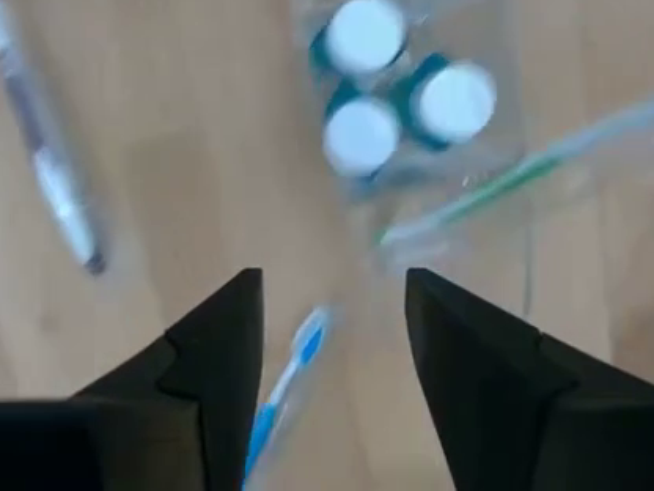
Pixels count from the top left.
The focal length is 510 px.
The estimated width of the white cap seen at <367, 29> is 25 mm.
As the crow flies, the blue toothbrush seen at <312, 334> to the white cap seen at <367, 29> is 169 mm.
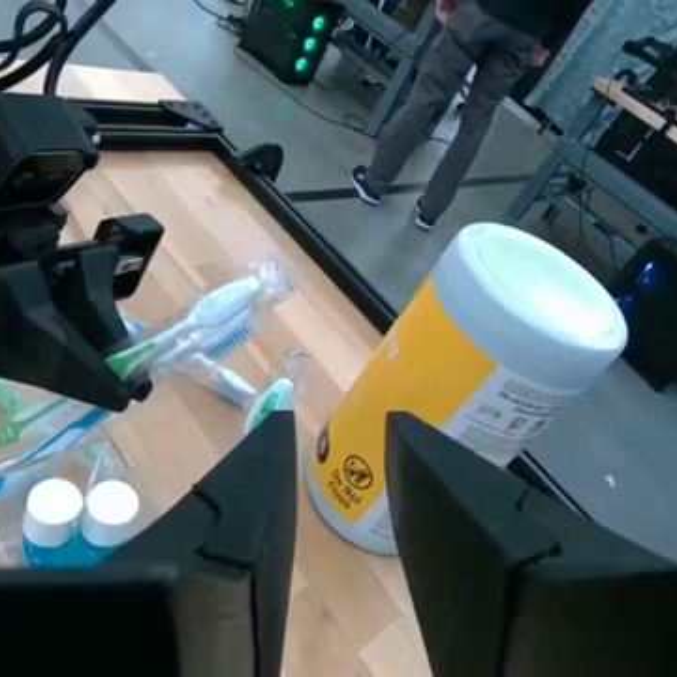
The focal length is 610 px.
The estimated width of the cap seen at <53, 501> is 22 mm.
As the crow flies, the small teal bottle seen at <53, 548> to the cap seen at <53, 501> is 23 mm.
